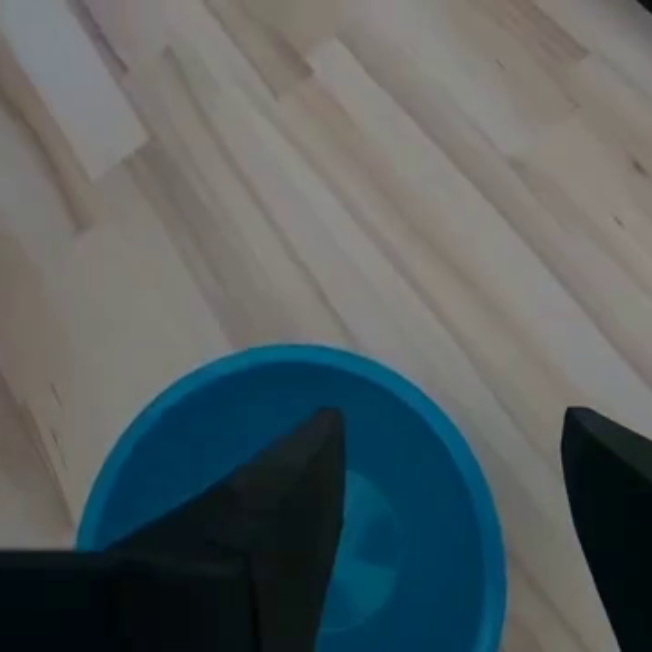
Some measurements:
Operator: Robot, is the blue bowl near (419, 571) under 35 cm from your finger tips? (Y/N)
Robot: Y
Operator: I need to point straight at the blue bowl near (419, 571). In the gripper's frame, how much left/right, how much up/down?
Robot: left by 0.1 cm / down by 11.9 cm
